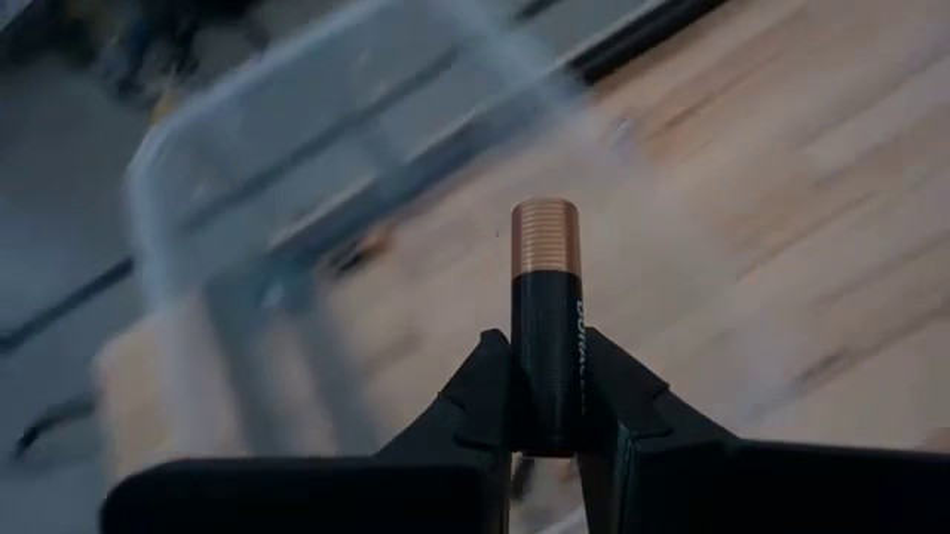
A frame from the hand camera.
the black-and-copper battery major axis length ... 4.8 cm
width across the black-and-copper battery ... 1.4 cm
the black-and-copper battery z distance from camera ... 8.7 cm
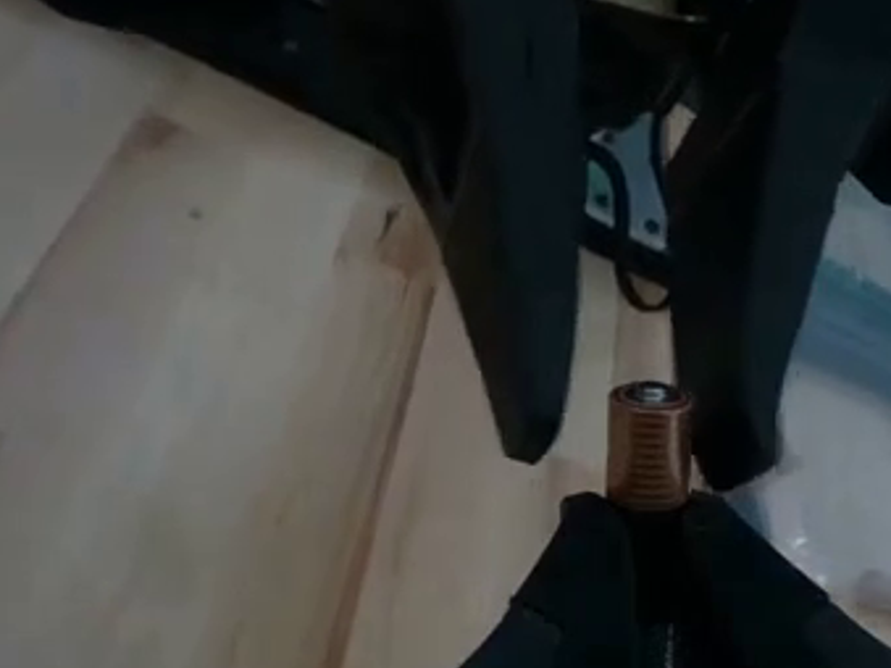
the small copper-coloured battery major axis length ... 1.5 cm
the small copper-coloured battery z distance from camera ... 9.9 cm
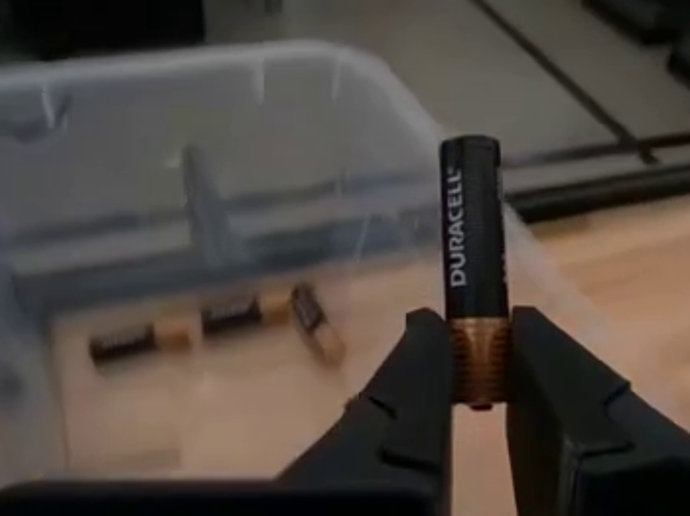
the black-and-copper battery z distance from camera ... 10.0 cm
